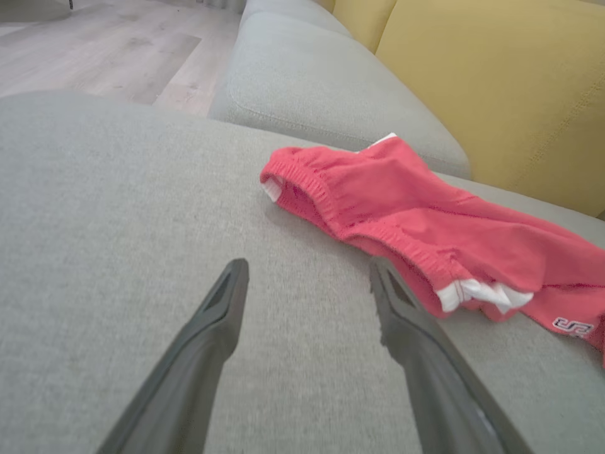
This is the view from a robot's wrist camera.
[request] Distance of pixel (125,54) from the lens?
A. 954 millimetres
B. 1488 millimetres
C. 2320 millimetres
D. 3617 millimetres
[reply] B
[request] Distance of pixel (176,374) from the lens?
A. 15 millimetres
B. 30 millimetres
C. 7 millimetres
D. 62 millimetres
[reply] D
[request] Distance of pixel (411,202) from the lens?
A. 115 millimetres
B. 251 millimetres
[reply] B
[request] Distance of pixel (402,118) from the lens?
A. 1340 millimetres
B. 661 millimetres
[reply] B
